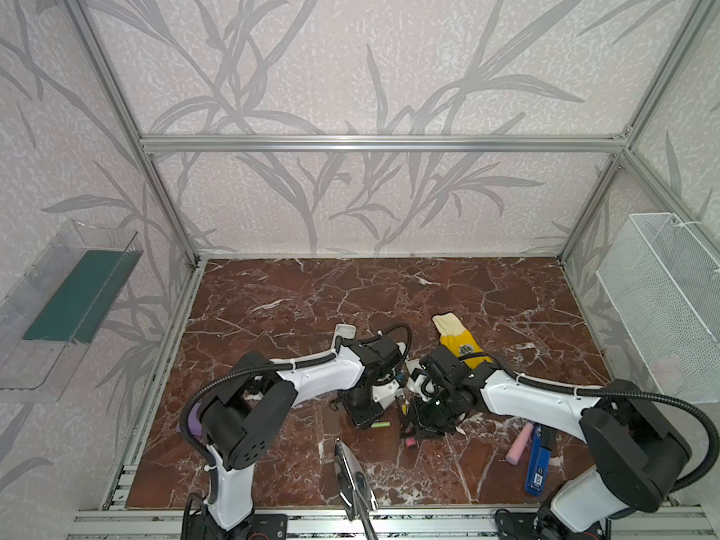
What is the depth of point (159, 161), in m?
1.02
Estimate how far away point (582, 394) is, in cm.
51.3
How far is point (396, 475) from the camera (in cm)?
83.3
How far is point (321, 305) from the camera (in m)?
1.13
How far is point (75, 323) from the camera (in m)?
0.62
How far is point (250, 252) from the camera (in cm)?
128.5
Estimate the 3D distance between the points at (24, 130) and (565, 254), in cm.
137.9
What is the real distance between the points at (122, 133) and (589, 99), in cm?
110.2
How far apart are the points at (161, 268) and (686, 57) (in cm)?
135.3
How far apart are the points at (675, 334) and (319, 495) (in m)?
0.81
